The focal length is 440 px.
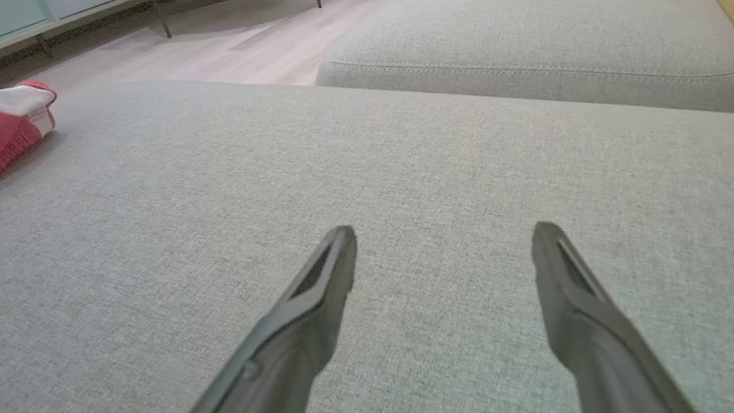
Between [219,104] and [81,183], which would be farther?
[219,104]

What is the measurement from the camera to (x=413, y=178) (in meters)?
0.254

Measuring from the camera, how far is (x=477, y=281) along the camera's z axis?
183 mm

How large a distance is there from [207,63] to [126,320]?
175.4 centimetres

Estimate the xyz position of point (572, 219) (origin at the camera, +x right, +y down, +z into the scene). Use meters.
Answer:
(0.099, 0.006, 0.199)

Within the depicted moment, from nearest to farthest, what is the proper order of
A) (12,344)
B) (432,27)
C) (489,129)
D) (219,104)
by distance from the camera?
(12,344) < (489,129) < (219,104) < (432,27)

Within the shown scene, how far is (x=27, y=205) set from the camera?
31.8 centimetres

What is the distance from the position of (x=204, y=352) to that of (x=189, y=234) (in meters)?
0.083

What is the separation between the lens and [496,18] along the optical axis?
21.68 inches

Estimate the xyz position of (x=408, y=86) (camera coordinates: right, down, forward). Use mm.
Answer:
(52, -151, 549)

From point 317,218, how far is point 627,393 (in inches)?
7.53

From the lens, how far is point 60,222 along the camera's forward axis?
0.290 m

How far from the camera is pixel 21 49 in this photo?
228.9 cm

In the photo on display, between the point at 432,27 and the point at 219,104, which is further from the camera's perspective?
the point at 432,27

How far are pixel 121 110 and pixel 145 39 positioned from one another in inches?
80.75

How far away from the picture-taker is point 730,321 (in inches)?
5.61

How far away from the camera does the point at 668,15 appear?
490 mm

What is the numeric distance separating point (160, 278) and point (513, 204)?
0.177 m

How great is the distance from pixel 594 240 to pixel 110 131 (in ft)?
1.271

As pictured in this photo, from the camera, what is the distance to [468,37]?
53.4cm

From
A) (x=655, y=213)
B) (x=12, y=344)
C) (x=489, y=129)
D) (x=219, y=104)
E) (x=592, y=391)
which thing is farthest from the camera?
(x=219, y=104)

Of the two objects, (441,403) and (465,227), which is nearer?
(441,403)

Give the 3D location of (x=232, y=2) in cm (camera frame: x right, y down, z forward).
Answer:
(-75.3, -116.4, 262.7)
